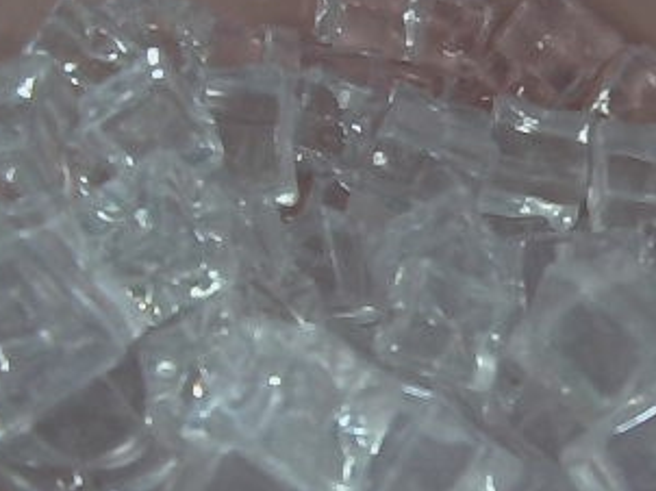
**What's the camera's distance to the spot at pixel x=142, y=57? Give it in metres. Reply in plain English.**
That's 0.195 m.

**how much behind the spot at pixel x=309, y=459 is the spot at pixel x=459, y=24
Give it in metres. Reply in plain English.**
Close to 0.112 m.

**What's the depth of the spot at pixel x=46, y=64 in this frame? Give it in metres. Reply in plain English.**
Approximately 0.181 m.

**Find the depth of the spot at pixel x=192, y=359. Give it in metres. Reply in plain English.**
It's roughly 0.146 m from the lens.

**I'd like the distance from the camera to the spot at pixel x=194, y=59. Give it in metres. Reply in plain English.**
It's 0.207 m away.

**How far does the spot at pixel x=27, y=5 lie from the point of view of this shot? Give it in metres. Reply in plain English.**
0.194 m, roughly.

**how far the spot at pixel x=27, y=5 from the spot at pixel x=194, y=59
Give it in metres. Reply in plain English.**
About 0.032 m, straight-line.

